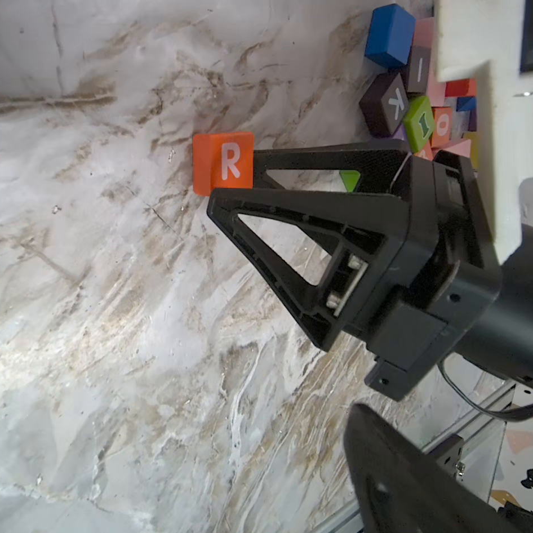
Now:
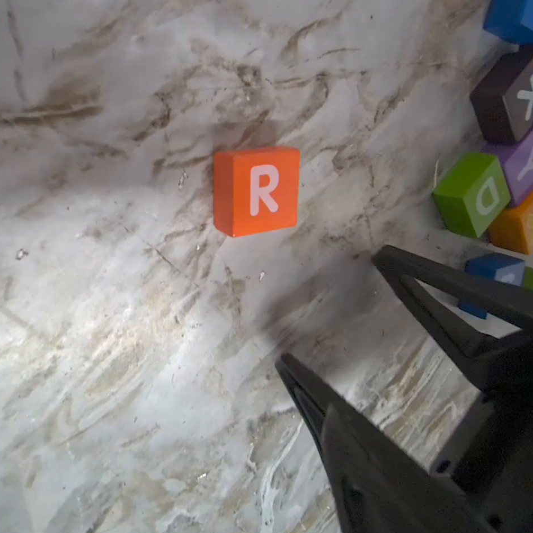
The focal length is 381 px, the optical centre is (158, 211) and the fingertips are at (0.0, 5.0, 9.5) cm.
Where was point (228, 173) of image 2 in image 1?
[205, 148]
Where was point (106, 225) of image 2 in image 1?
[117, 188]
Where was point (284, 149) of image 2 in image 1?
[243, 132]
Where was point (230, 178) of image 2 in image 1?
[207, 152]
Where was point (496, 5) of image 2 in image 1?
[371, 39]
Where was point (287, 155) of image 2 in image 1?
[245, 136]
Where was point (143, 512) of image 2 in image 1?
[142, 436]
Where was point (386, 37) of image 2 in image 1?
[303, 57]
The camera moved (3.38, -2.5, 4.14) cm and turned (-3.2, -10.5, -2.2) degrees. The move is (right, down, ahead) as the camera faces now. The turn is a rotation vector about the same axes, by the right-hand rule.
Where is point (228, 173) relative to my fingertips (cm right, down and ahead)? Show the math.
Match in image 1: (205, 148)
Lens distortion: small
With the camera's turn undone = (205, 148) rotated by (3.2, 10.5, 2.2) degrees = (282, 126)
Shift in x = 282 - 228 = 54 px
Pixels from centre = 282 - 158 = 124 px
Depth = (focal length × move right - pixels from centre × move ahead) / shift = (381 × 3.38 - 124 × 4.14) / 54 = (1287.78 - 513.36) / 54 = 774.42 / 54 = 14.3 cm
Right of the camera = (x - centre x) × depth / focal length = (228 - 158) × 14.3 / 381 = 2.6 cm
Down from the camera = (y - centre y) × depth / focal length = (173 - 211) × 14.3 / 381 = -1.4 cm
From the fingertips = (right, down, depth) - fingertips = (2.6, -1.4, 14.3) - (0.0, 5.0, 9.5) = (2.6, -6.4, 4.8) cm
Between the fingers? no
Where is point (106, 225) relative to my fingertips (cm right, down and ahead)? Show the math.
Match in image 1: (117, 188)
Lens distortion: small
With the camera's turn undone = (117, 188) rotated by (3.2, 10.5, 2.2) degrees = (188, 166)
Shift in x = 188 - 106 = 82 px
Pixels from centre = 188 - 158 = 30 px
Depth = (focal length × move right - pixels from centre × move ahead) / shift = (381 × 3.38 - 30 × 4.14) / 82 = (1287.78 - 124.2) / 82 = 1163.58 / 82 = 14.2 cm
Right of the camera = (x - centre x) × depth / focal length = (106 - 158) × 14.2 / 381 = -1.9 cm
Down from the camera = (y - centre y) × depth / focal length = (225 - 211) × 14.2 / 381 = 0.5 cm
From the fingertips = (right, down, depth) - fingertips = (-1.9, 0.5, 14.2) - (0.0, 5.0, 9.5) = (-1.9, -4.5, 4.7) cm
Between the fingers? no
